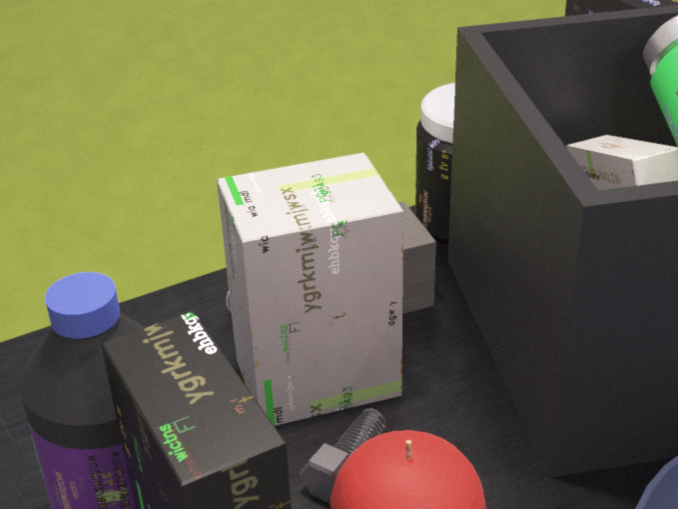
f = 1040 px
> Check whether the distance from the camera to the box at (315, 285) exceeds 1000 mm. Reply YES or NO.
NO
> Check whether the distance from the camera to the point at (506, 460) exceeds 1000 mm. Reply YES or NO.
NO
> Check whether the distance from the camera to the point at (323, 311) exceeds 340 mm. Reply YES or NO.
YES
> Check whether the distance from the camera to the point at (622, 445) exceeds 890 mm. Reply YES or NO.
NO
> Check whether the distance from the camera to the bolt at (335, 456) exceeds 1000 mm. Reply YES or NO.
NO
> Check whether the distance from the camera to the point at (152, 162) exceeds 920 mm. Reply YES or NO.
YES
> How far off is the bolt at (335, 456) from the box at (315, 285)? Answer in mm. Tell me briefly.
approx 88 mm
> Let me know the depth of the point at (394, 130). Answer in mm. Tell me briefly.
2126 mm, roughly.
